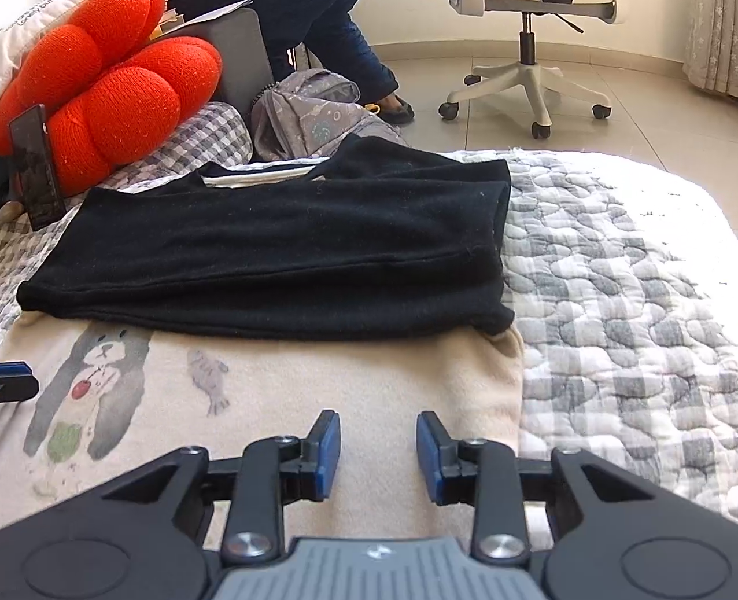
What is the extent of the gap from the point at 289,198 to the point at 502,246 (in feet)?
0.48

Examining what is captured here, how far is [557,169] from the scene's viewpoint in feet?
0.95

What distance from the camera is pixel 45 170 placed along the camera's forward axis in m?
0.40

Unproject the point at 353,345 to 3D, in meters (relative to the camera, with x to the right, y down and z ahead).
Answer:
(-0.007, 0.021, 0.201)

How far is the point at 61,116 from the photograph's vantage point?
1.354ft

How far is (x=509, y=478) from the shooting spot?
0.08m

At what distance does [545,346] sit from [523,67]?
4.378ft

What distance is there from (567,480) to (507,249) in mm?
186

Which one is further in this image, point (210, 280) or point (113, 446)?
point (210, 280)

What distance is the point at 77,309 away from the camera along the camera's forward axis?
26.3 cm

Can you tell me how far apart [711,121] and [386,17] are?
5.029ft

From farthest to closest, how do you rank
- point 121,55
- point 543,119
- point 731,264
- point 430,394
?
point 543,119 > point 121,55 > point 731,264 > point 430,394

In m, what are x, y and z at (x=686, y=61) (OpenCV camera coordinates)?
(1.474, -1.139, 1.366)

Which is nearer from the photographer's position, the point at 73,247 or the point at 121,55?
the point at 73,247

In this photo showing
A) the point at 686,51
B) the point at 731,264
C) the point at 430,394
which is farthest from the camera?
the point at 686,51

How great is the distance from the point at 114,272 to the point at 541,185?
1.027 ft

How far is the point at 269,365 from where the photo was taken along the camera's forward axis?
20.3 cm

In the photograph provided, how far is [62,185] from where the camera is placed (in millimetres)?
426

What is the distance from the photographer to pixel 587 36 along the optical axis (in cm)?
158.1

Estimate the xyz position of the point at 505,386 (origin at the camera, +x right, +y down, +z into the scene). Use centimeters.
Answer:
(5.6, 3.5, 16.8)

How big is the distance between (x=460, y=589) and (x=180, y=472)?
58 millimetres

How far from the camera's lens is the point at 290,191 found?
0.966 feet

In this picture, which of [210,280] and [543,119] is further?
[543,119]
